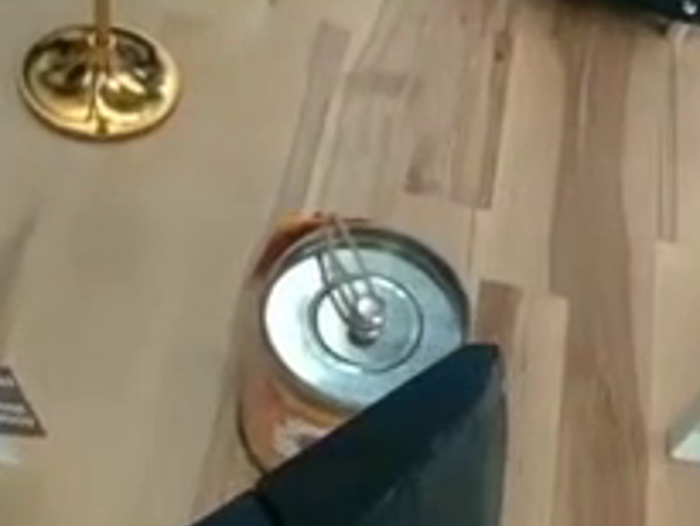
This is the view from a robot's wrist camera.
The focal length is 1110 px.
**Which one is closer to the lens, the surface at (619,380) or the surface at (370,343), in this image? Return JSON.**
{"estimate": "surface at (370,343)"}

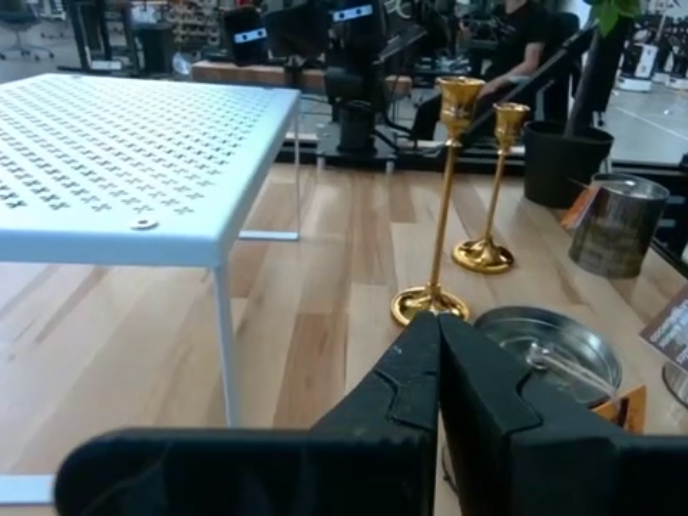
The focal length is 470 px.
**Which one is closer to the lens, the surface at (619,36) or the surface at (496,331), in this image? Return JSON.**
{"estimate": "surface at (496,331)"}

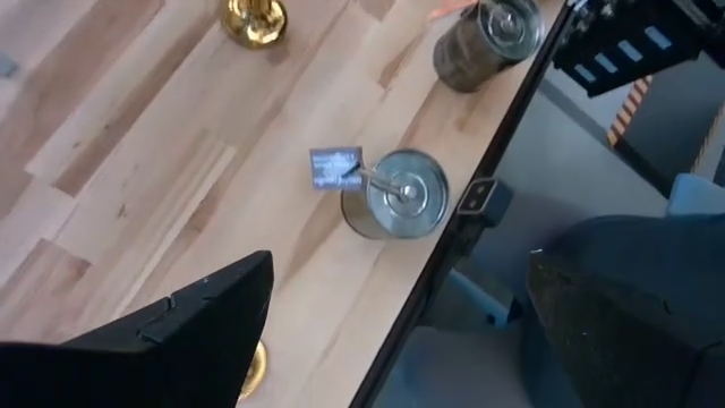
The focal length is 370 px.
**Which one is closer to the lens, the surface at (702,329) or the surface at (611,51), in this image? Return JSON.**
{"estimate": "surface at (702,329)"}

